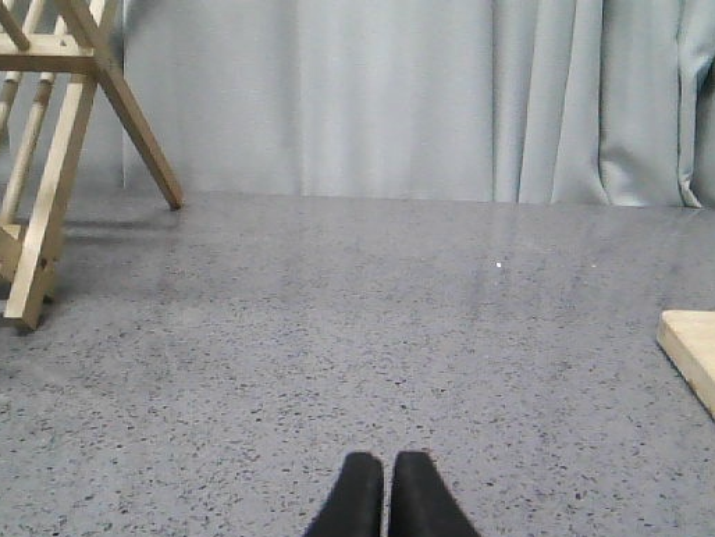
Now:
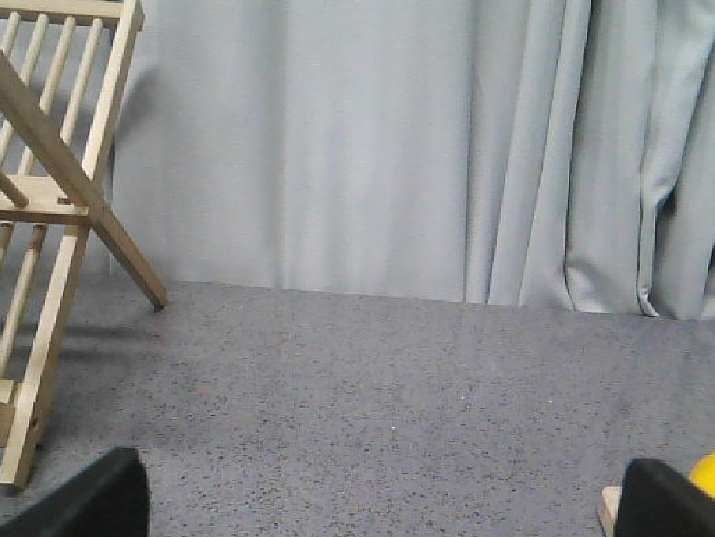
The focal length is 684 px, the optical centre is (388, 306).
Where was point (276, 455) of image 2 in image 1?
[302, 305]
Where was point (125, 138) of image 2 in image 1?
[134, 34]
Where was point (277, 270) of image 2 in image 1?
[296, 178]
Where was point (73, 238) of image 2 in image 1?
[79, 86]
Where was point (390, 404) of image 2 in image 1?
[421, 270]
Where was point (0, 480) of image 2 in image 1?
[8, 315]
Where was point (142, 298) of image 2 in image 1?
[156, 196]
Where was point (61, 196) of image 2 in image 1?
[66, 40]
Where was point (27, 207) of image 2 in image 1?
[30, 51]
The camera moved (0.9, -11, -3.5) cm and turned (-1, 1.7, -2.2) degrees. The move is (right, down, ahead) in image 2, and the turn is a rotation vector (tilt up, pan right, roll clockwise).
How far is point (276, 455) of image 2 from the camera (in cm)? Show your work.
Match in image 1: (302, 305)
Lens distortion: small
Corrected for the turn = (302, 305) rotated by (1, -1.7, 2.2) degrees = (282, 289)
Shift in y = 289 - 455 = -166 px
Pixels from centre = 289 - 306 = -17 px
Depth = (focal length · move down - pixels from centre · move ahead) / shift = (684 · (-11) - (-17) · (-3.5)) / (-166) = (-7524 - 59.5) / (-166) = -7583.5 / (-166) = 45.7 cm
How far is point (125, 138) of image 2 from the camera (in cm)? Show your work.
Match in image 1: (134, 34)
Lens distortion: small
Corrected for the turn = (134, 34) rotated by (1, -1.7, 2.2) degrees = (120, 7)
Shift in y = 7 - 138 = -131 px
Pixels from centre = 7 - 306 = -299 px
Depth = (focal length · move down - pixels from centre · move ahead) / shift = (684 · (-11) - (-299) · (-3.5)) / (-131) = (-7524 - 1046.5) / (-131) = -8570.5 / (-131) = 65.4 cm
